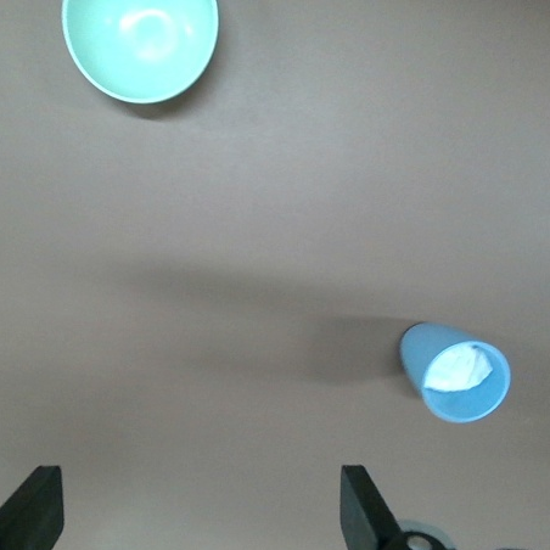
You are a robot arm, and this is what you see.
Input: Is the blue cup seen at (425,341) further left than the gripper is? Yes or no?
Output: no
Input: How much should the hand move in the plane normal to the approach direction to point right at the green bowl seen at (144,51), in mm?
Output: 76 mm left and 273 mm up
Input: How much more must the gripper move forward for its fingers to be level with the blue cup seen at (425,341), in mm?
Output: 299 mm
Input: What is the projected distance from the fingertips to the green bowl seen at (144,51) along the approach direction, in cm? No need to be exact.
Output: 31 cm
